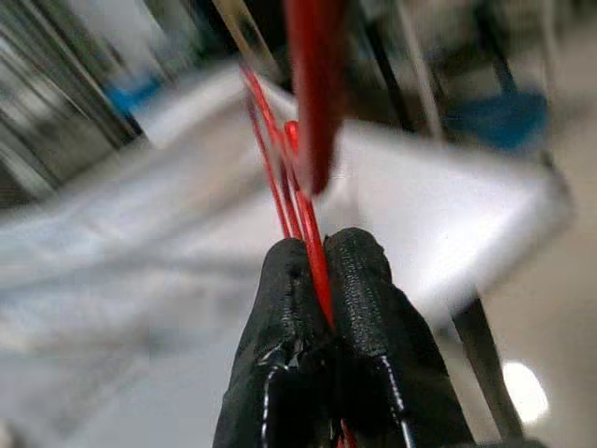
distance camera the spot at pixel (x=371, y=275)
(1) 122 millimetres (2) 71 millimetres (3) 210 millimetres
2
Tell me the distance from the viewpoint to the spot at pixel (x=478, y=270).
(1) 366 millimetres (2) 512 millimetres (3) 261 millimetres (4) 187 millimetres
3
Tell me the distance from the viewpoint to the spot at pixel (x=78, y=417).
(1) 294 millimetres (2) 165 millimetres
1
What distance is there between the spot at pixel (x=351, y=193) and the spot at pixel (x=371, y=275)?
(1) 311 millimetres (2) 170 millimetres
1
